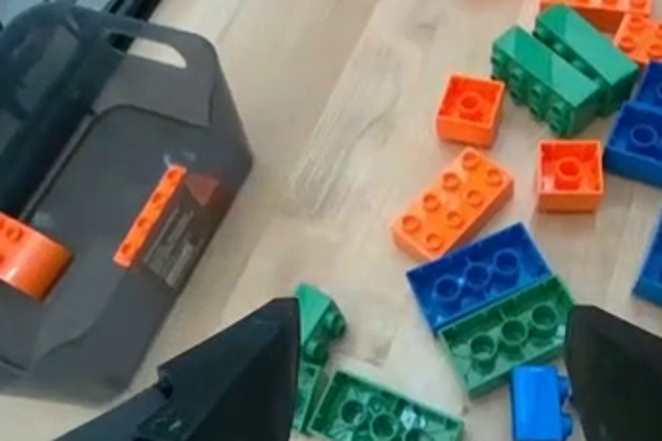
the green block seen at (511, 333) lateral offset ... 0.053 m right
fingertip move to the green studded plastic brick seen at (368, 418) ... 0.016 m left, 0.129 m down and 0.152 m forward
distance from camera to the green block seen at (511, 333) ... 0.305 m
